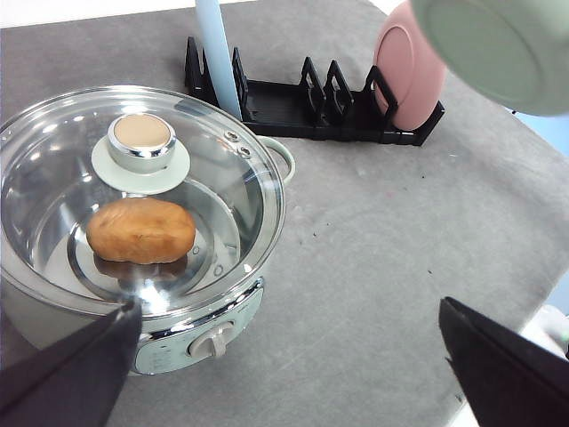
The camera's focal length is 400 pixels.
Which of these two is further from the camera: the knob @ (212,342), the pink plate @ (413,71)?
pink plate
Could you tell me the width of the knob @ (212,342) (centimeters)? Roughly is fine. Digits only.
4
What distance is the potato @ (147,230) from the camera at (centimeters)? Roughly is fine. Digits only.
36
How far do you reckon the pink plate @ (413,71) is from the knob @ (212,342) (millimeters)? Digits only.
478
